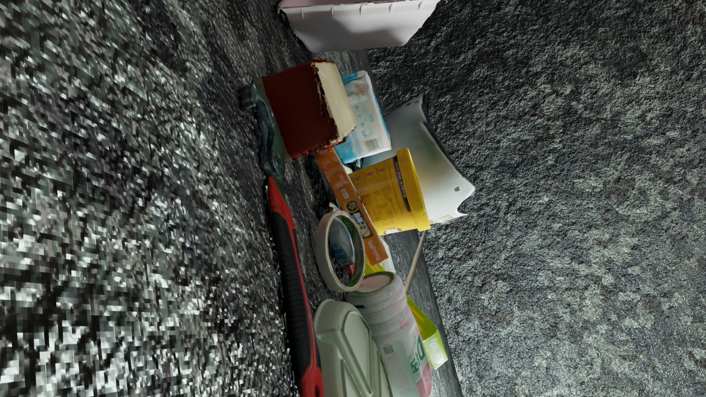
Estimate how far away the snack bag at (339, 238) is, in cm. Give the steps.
Endpoints: (338, 207), (339, 279)
True size ≈ 8.4 cm
Apparent size = √((339 − 338)² + (279 − 207)²) = 72 px
Focal length ≈ 510 px
Distance = focal length × true size / apparent size = 510 × 8.4 / 72 = 59.5 cm
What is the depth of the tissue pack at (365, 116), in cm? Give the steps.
Endpoints: (342, 77), (368, 156)
True size ≈ 12.6 cm
Apparent size = √((368 − 342)² + (156 − 77)²) = 83 px
Distance = focal length × true size / apparent size = 510 × 12.6 / 83 = 77.4 cm
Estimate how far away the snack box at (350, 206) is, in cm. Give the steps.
Endpoints: (323, 149), (381, 263)
True size ≈ 15.7 cm
Apparent size = √((381 − 323)² + (263 − 149)²) = 128 px
Distance = focal length × true size / apparent size = 510 × 15.7 / 128 = 62.6 cm
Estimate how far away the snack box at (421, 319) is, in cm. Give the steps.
Endpoints: (367, 259), (443, 364)
True size ≈ 17.4 cm
Apparent size = √((443 − 367)² + (364 − 259)²) = 130 px
Distance = focal length × true size / apparent size = 510 × 17.4 / 130 = 68.3 cm
